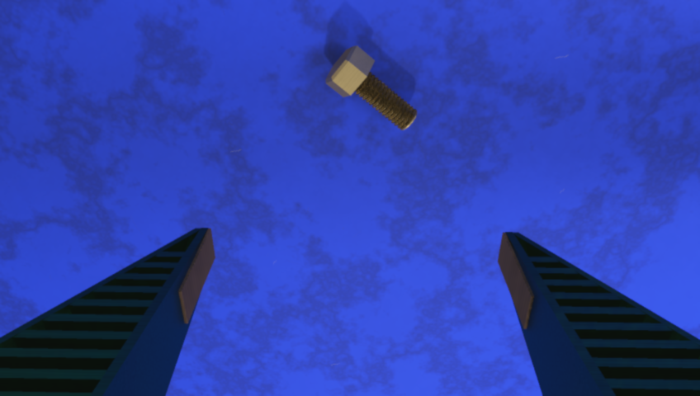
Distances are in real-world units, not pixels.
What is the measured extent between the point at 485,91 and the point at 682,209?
128 millimetres

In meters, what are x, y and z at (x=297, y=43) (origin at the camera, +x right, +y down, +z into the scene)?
(-0.023, -0.069, 0.230)

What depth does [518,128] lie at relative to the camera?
24.9 centimetres

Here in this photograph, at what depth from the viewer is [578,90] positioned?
0.239 metres

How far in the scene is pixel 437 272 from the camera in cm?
29.4

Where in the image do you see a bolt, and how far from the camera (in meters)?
[368, 87], 0.224 meters

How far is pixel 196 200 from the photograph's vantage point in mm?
272

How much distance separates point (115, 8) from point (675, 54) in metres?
0.247

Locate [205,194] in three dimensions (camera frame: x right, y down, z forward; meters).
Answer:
(-0.076, -0.002, 0.270)

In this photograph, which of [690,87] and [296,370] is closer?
[690,87]

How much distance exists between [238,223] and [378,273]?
0.083 meters

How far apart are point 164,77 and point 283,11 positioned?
6.4 cm

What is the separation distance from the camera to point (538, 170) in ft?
0.853

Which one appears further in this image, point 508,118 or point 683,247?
point 683,247

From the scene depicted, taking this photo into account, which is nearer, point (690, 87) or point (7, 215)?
point (690, 87)

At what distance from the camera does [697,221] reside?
0.900ft

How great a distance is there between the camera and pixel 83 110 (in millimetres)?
247

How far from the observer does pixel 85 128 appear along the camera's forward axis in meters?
0.252
